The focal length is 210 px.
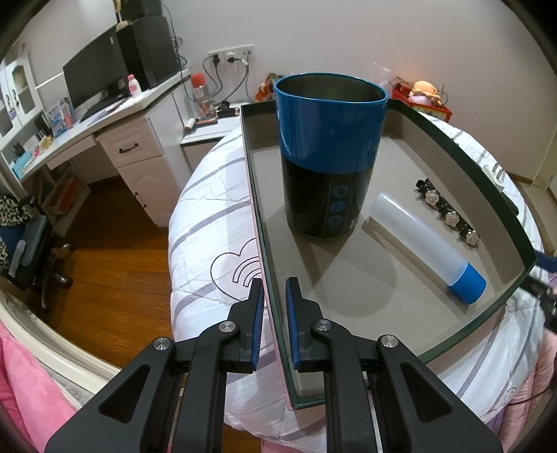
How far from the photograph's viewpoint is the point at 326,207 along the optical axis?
0.138 metres

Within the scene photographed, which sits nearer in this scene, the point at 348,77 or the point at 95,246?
the point at 348,77

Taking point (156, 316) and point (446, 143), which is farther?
point (156, 316)

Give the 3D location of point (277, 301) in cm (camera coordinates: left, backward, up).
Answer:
(-0.4, -14.2, -5.0)

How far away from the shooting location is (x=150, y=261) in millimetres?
1015

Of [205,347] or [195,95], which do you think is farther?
[195,95]

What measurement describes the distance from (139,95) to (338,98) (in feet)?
2.954

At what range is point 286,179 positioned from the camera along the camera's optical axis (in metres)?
0.143

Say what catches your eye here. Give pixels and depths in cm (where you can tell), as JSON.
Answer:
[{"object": "black flowered hair clip", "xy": [447, 211], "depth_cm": 16.2}, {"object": "white desk", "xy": [104, 139], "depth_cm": 63.6}, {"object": "pink box", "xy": [265, 251]}, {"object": "blue cap", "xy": [468, 284]}]

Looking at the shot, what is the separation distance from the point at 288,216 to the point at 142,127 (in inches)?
30.43

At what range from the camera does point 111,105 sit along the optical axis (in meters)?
0.678

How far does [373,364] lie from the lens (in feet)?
0.198

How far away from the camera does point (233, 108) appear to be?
0.958m

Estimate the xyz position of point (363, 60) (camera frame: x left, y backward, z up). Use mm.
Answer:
(-483, -799, 889)

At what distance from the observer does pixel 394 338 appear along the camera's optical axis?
0.209 feet

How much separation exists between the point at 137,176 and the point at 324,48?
111.0 centimetres

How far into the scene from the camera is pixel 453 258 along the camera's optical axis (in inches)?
4.66

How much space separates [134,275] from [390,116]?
1.241 m
